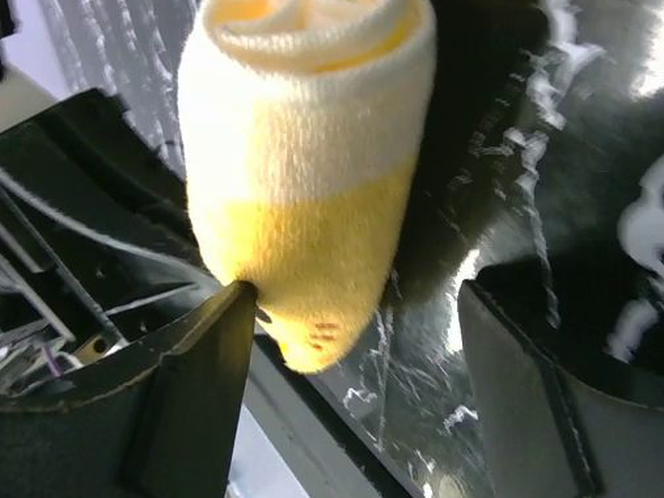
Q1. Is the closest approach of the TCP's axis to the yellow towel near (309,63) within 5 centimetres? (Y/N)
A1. N.

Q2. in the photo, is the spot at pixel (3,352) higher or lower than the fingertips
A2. Lower.

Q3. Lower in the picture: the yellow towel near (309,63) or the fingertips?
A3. The fingertips.

